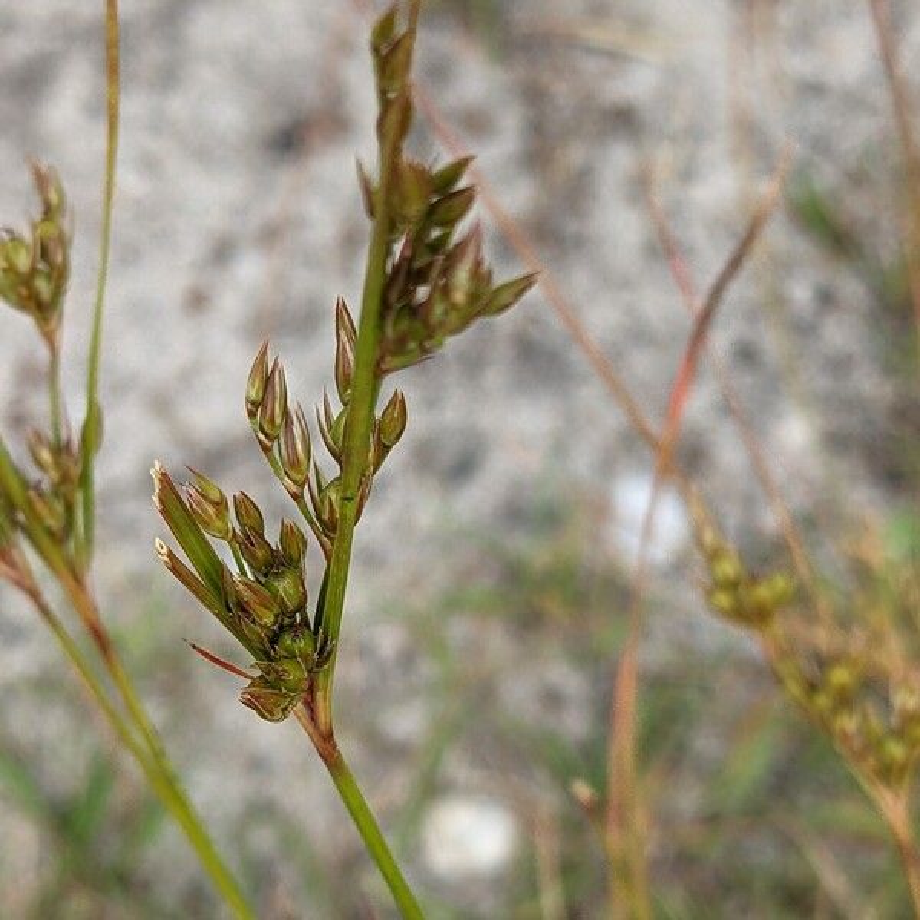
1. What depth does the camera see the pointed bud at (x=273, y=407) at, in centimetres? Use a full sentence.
In camera coordinates, the pointed bud at (x=273, y=407) has a depth of 8.7 cm.
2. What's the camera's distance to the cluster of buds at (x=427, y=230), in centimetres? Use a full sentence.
The depth at the cluster of buds at (x=427, y=230) is 8.0 cm.
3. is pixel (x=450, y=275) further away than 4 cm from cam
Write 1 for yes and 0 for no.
1
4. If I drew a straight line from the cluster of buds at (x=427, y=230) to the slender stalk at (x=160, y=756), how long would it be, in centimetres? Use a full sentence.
distance from the cluster of buds at (x=427, y=230) to the slender stalk at (x=160, y=756) is roughly 3.9 cm
